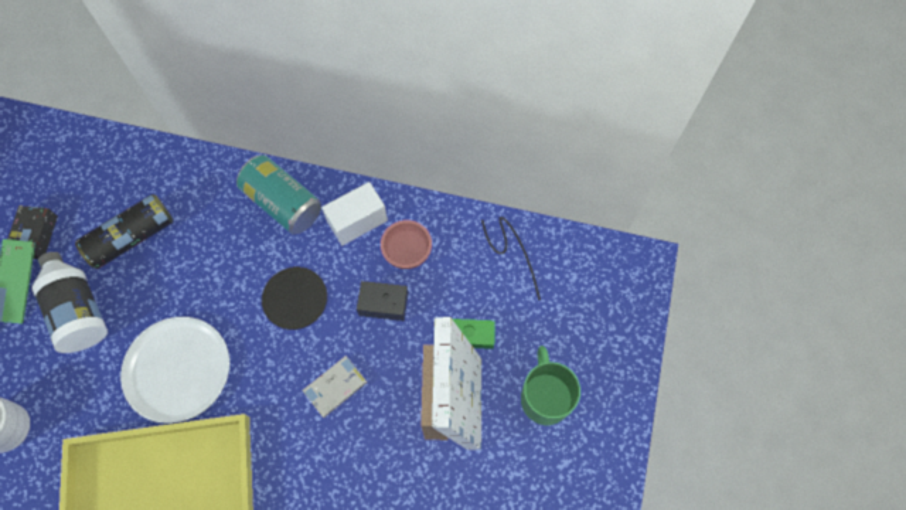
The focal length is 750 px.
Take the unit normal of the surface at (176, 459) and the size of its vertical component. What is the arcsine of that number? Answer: around 90°
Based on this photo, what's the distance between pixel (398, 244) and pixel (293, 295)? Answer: around 174 mm
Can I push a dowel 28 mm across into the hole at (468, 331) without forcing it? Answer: nope
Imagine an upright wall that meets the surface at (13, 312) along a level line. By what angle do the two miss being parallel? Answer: around 74°
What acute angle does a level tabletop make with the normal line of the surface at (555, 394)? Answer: around 90°
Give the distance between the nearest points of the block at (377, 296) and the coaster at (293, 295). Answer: around 50 mm
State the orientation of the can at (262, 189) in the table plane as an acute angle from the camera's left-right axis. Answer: around 41°
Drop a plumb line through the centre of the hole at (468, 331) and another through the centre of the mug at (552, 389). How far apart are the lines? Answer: around 144 mm
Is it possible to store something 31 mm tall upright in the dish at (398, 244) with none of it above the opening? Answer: nope
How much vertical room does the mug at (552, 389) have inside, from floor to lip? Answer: around 67 mm
